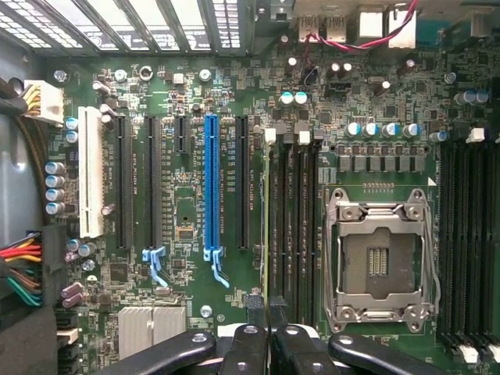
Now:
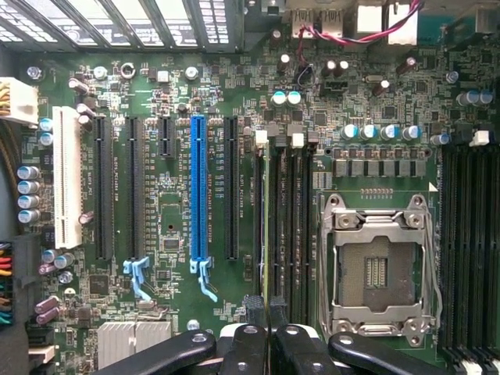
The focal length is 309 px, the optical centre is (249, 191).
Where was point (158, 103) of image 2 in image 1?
[174, 103]
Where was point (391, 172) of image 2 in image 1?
[392, 167]
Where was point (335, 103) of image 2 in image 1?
[339, 103]
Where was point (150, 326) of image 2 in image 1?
[166, 310]
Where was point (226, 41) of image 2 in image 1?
[238, 45]
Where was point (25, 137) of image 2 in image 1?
[52, 135]
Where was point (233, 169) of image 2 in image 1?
[244, 164]
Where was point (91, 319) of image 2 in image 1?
[112, 304]
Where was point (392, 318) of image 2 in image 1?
[393, 305]
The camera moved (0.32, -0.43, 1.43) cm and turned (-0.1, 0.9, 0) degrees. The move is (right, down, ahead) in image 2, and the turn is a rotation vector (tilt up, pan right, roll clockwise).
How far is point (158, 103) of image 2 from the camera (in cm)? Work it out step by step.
Same point in image 1: (174, 103)
Lens distortion: small
Corrected for the turn = (174, 103) rotated by (0.1, -0.9, 0) degrees = (169, 102)
Shift in x = 169 − 158 = 11 px
Pixels from centre = 169 − 249 = -80 px
Depth = (focal length × move right − pixels from centre × move ahead) / shift = (309 × 0.32 − (-80) × 1.43) / 11 = (98.88 − (-114.4)) / 11 = 213.28 / 11 = 19.4 cm
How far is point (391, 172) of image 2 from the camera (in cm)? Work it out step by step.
Same point in image 1: (392, 167)
Lens distortion: small
Corrected for the turn = (392, 167) rotated by (0.1, -0.9, 0) degrees = (386, 167)
Shift in x = 386 − 391 = -5 px, too small to triangulate
Depth ≈ 20.0 cm
